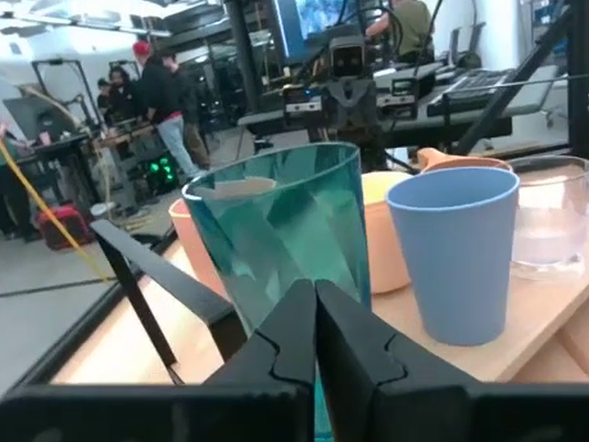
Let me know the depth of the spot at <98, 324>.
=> The depth is 52 cm.
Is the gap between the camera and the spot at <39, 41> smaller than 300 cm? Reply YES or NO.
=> NO
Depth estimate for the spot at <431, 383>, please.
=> Somewhere near 6 cm.
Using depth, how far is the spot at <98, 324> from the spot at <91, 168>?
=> About 441 cm, straight-line.
